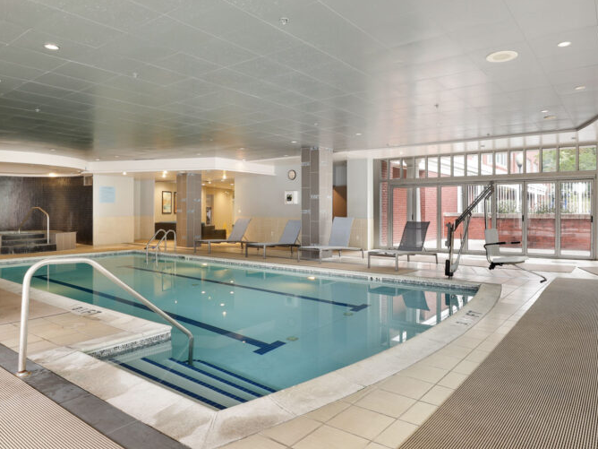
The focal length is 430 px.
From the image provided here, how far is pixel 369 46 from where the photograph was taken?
4.45 m

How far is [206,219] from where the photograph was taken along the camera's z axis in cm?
2225

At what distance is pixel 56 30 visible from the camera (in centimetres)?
424

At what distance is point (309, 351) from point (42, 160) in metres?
11.6

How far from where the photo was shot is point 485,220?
10910 millimetres

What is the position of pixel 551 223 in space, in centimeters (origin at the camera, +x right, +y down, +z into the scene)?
(647, -3, 1058)

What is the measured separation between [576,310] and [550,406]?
9.81 ft

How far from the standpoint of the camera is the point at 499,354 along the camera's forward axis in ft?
11.2

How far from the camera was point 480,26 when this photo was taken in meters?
3.91

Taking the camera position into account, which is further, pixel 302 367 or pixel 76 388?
pixel 302 367

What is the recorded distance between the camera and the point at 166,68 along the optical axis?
5.29 meters

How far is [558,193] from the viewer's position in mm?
10411

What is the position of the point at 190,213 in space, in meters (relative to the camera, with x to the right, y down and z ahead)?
(-3.66, -0.38, 14.70)

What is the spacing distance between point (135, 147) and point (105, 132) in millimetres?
2232

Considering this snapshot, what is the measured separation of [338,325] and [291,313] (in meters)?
0.87

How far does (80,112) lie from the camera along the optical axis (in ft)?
24.9

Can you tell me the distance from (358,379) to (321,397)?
38 cm

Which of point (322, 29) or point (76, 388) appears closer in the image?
point (76, 388)

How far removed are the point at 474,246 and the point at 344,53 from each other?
931cm

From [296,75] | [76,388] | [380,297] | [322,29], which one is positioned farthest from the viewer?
[380,297]

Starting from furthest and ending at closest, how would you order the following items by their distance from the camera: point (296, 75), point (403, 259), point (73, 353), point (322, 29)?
point (403, 259), point (296, 75), point (322, 29), point (73, 353)

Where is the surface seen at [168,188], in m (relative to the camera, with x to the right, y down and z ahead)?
(-5.97, -1.68, 20.02)
